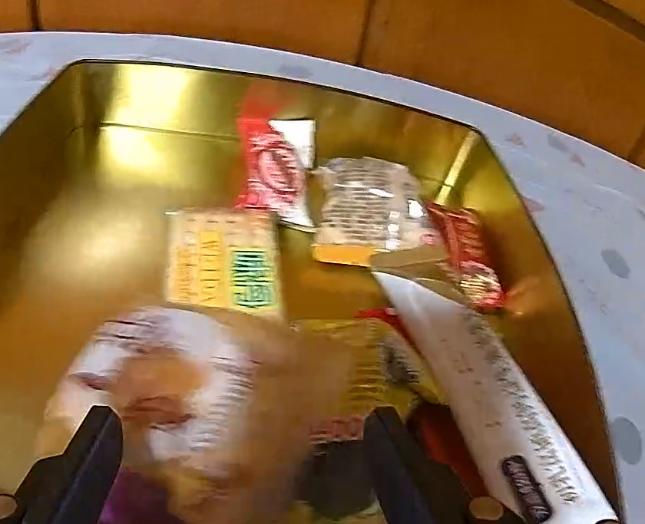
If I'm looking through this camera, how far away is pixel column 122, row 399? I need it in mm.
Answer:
In this image, the depth of pixel column 122, row 399 is roughly 132 millimeters.
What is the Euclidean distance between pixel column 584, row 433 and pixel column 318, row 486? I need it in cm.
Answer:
A string stretched from pixel column 584, row 433 to pixel column 318, row 486 would measure 11.6 centimeters.
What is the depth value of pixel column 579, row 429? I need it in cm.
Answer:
Along the camera's viewing axis, pixel column 579, row 429 is 17.2 centimeters out.
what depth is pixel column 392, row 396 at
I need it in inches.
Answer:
From the viewpoint of this photo, pixel column 392, row 396 is 6.6 inches away.
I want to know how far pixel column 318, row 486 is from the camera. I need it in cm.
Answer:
The z-distance from the camera to pixel column 318, row 486 is 14.0 centimeters.
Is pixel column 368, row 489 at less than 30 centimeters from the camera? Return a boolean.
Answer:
True
